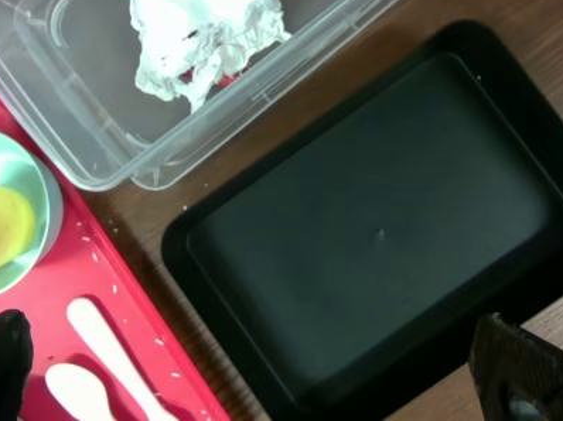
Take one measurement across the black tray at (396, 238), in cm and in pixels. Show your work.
True size ≈ 27.7 cm
Edges: (228, 356), (562, 121)
Size in pixels = √((562 − 228)² + (356 − 121)²) = 408 px
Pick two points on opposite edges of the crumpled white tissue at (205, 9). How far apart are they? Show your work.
True size ≈ 10.4 cm
Edges: (131, 16), (280, 4)
Size in pixels = √((280 − 131)² + (16 − 4)²) = 149 px
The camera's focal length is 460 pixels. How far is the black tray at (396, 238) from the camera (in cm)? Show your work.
Distance = focal length × true size / size in pixels = 460 × 27.7 / 408 = 31.2 cm
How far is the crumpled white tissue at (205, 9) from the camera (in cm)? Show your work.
Distance = focal length × true size / size in pixels = 460 × 10.4 / 149 = 32.1 cm
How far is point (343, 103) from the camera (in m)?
0.338
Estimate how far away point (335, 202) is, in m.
0.344
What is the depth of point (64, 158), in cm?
25.5
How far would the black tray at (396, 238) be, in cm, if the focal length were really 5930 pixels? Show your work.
Distance = focal length × true size / size in pixels = 5930 × 27.7 / 408 = 402.6 cm
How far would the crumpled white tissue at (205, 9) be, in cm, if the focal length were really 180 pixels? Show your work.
Distance = focal length × true size / size in pixels = 180 × 10.4 / 149 = 12.6 cm
